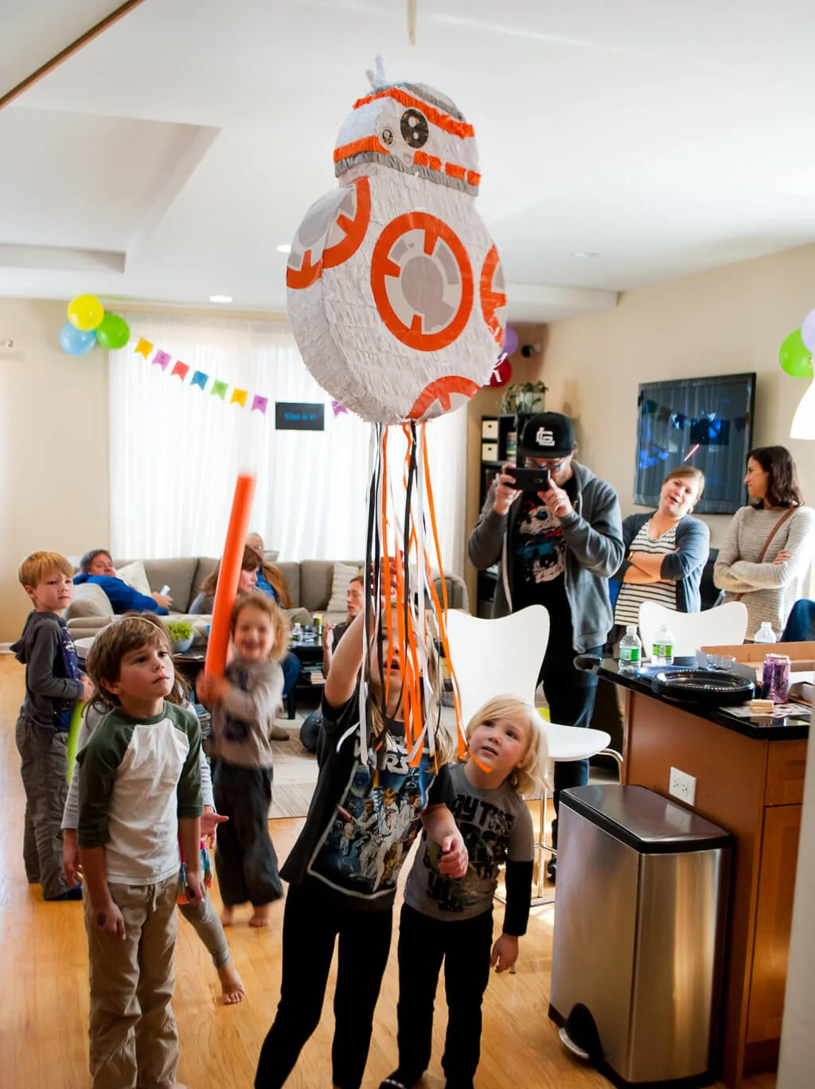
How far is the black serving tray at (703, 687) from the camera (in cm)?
221.5
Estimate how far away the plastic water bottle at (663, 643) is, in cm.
277.1
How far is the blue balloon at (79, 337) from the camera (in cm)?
680.5
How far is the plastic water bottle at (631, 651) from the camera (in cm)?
259.8
